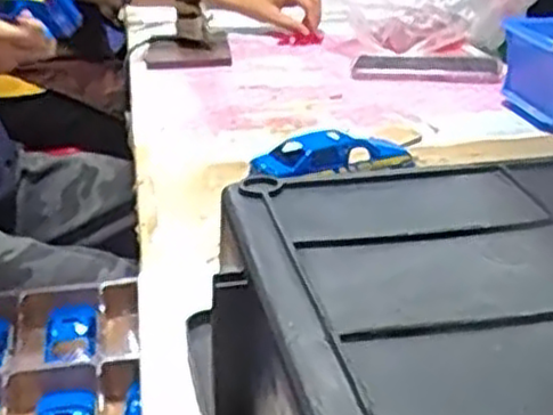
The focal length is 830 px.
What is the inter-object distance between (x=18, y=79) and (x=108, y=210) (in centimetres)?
42.8

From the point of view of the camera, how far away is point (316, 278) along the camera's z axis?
0.31 m

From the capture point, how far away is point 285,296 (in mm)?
300

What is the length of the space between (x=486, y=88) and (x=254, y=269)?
2.049 feet

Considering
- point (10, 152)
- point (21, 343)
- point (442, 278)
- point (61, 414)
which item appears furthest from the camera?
point (10, 152)

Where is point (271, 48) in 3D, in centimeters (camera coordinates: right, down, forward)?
(-0.5, -21.0, 110.4)

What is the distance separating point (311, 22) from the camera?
44.81 inches

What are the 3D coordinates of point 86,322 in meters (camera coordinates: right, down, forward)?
(-0.198, 0.120, 0.880)

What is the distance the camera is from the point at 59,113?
5.025 ft

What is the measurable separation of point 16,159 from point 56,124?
0.32 metres

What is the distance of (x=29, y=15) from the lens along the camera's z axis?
2.529 feet

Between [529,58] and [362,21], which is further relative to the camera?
[362,21]

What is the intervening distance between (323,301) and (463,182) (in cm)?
12.9

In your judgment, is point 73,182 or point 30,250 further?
point 73,182

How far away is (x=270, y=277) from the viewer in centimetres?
31.3

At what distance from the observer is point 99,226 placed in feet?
3.97

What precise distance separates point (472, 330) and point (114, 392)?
0.56 m

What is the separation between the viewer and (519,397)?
0.24 metres

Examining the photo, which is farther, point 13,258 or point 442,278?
point 13,258

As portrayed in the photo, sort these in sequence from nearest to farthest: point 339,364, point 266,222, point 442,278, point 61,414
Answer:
point 339,364, point 442,278, point 266,222, point 61,414

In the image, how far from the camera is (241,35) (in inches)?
45.54

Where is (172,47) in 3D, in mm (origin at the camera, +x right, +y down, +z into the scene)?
(-131, -203, 1066)

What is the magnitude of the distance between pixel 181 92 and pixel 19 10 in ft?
0.68
